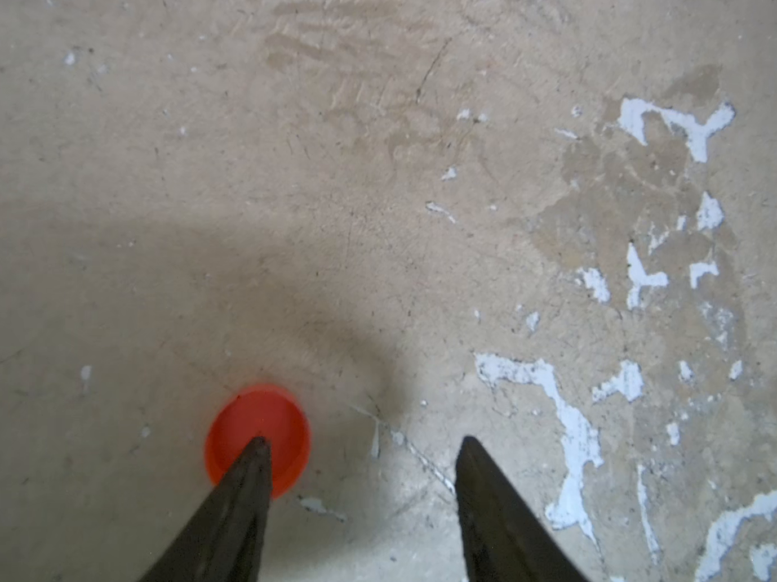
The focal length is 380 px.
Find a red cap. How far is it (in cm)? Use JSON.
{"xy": [258, 415], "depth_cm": 10.0}
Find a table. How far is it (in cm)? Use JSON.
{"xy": [124, 119], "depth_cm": 10.1}
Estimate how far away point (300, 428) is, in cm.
10.3
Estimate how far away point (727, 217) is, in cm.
15.5
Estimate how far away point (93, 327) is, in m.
0.10
